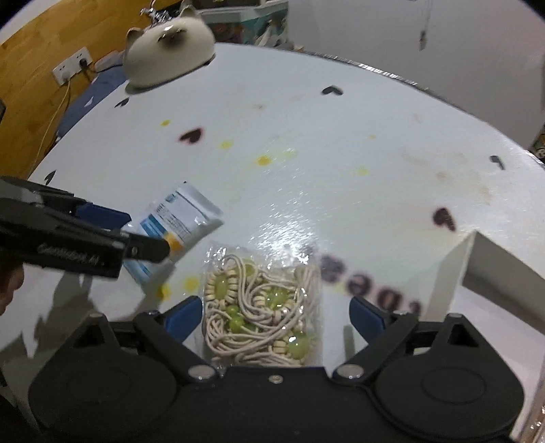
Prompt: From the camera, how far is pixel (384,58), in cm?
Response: 75.8

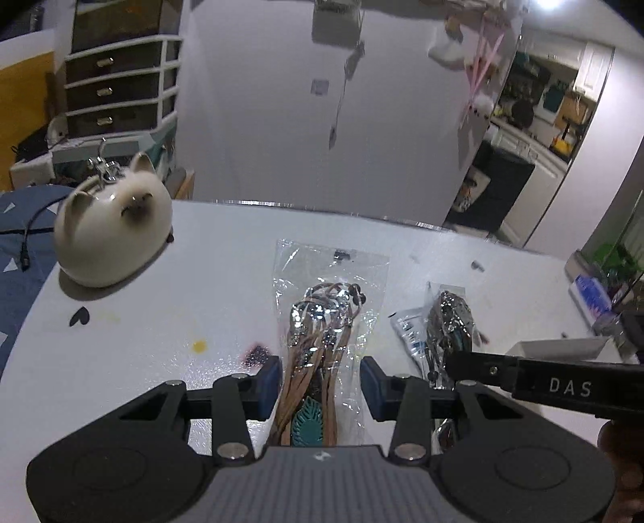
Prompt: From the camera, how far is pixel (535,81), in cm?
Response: 182.7

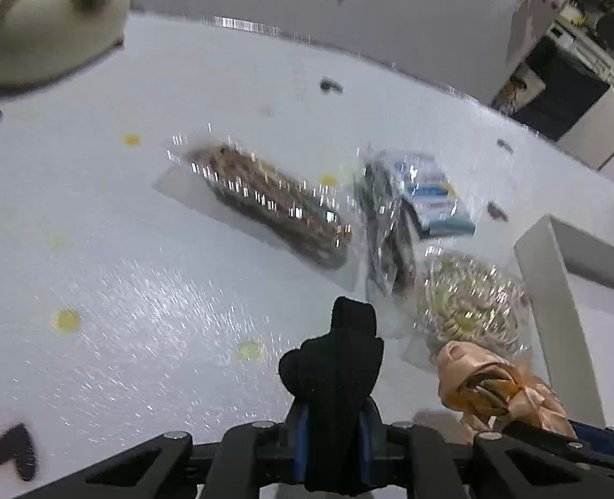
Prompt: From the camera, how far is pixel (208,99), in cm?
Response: 35.7

